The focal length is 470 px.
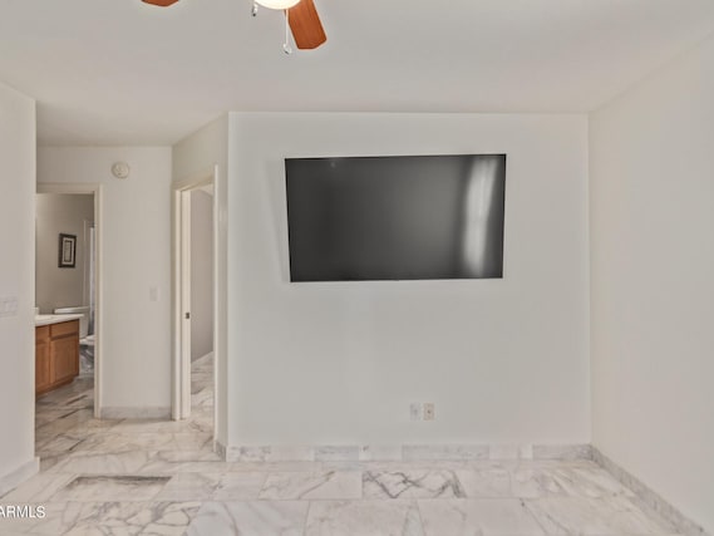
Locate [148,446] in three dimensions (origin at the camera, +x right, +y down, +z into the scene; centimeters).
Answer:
(-150, 128, 338)

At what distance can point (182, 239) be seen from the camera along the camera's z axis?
394 centimetres

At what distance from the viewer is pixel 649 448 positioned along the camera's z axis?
2552 mm

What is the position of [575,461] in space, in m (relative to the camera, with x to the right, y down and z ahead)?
(1.45, 1.28, 3.10)

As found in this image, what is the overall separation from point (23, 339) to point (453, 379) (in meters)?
2.68

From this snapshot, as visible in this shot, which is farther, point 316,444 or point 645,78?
point 316,444

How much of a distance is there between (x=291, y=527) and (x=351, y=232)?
1.70 metres

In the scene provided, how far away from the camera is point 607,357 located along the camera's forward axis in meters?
2.94

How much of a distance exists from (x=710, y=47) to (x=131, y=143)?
3.89 meters

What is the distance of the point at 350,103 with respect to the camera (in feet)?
9.67

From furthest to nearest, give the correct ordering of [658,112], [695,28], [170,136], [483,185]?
1. [170,136]
2. [483,185]
3. [658,112]
4. [695,28]

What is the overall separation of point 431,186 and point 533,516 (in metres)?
1.96

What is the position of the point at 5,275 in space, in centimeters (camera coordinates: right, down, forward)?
(-199, 4, 266)

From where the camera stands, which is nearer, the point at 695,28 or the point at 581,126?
the point at 695,28

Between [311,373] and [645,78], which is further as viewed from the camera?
[311,373]

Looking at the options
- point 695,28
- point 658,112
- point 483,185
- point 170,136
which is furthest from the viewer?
point 170,136

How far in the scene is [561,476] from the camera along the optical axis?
9.44ft

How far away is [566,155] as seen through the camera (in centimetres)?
313

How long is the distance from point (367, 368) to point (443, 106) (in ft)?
5.83

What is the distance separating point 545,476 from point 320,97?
2699 mm

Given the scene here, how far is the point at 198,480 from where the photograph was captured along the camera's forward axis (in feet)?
9.38

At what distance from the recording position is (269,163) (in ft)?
10.2

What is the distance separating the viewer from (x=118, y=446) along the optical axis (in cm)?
338
